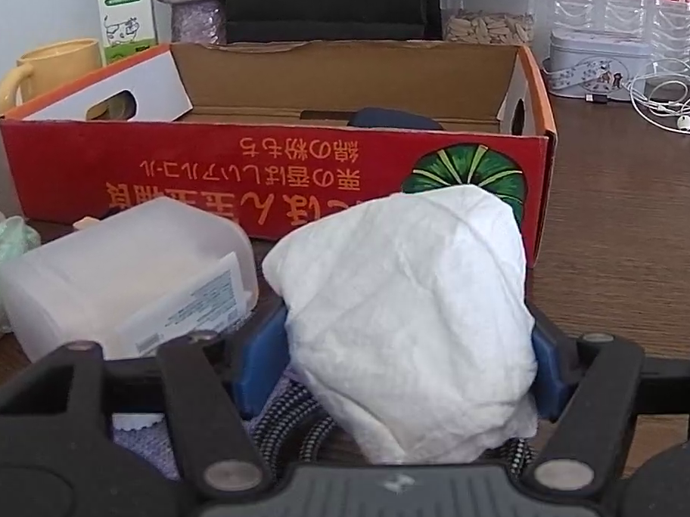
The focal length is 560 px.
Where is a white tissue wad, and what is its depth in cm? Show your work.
Location: (410, 323)
Edges: (296, 371), (523, 298)
Apparent size = √((523 − 296)² + (371 − 298)²) = 238 px
Real size ≈ 5.1 cm
Depth = focal length × real size / apparent size = 560 × 5.1 / 238 = 12.0 cm
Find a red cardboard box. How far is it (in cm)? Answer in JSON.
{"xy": [238, 131], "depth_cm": 26.0}
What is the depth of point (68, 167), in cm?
28.8
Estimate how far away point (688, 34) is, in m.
0.583
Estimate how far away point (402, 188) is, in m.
0.260
